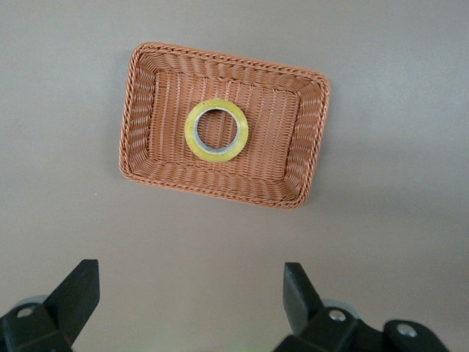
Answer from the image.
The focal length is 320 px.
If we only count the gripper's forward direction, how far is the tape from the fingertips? 42.8 cm
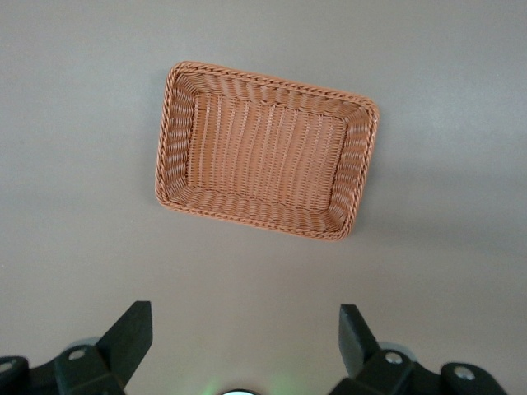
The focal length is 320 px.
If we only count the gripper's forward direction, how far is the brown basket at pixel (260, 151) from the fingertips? 42.8 cm
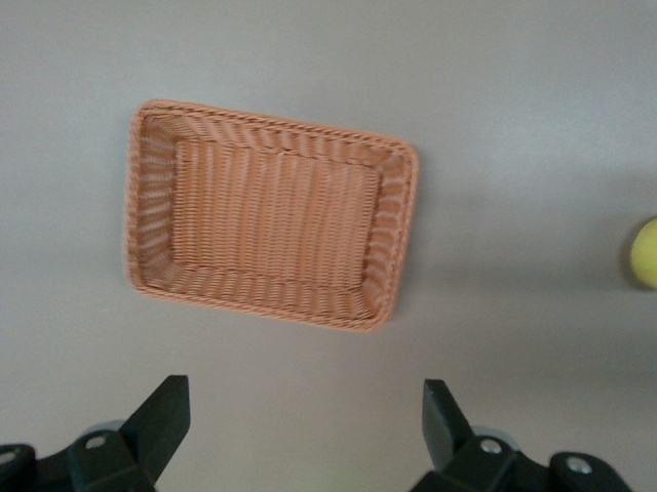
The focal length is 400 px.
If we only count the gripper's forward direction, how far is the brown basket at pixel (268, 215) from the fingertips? 38.8 cm
